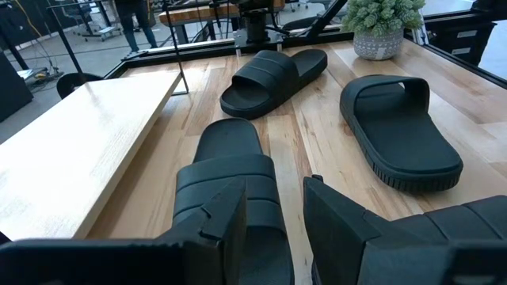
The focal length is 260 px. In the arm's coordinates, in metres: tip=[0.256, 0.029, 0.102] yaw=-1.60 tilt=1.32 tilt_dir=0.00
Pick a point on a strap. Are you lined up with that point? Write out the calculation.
Strap: pixel (270, 71)
Spot straight below the gripper: below the picture
Error right in the picture ~ 0.006 m
Error up in the picture ~ 0.329 m
Picture right, in the arm's axes = (cos(yaw), sin(yaw)) = (cos(-1.60), sin(-1.60)) = (-0.029, -1.000)
Picture up, in the arm's axes = (-sin(yaw), cos(yaw)) = (1.000, -0.029)
Move = error right * picture right + error up * picture up = 0.006 * (-0.029, -1.000) + 0.329 * (1.000, -0.029) = (0.329, -0.016) m
Goal = tip + move = (0.256, 0.029) + (0.329, -0.016) = (0.585, 0.013) m
Distance to move = sqrt(0.329**2 + (-0.016)**2) = 0.329 m
Lined up (within 0.02 m)? 0.329 >= 0.02, so no
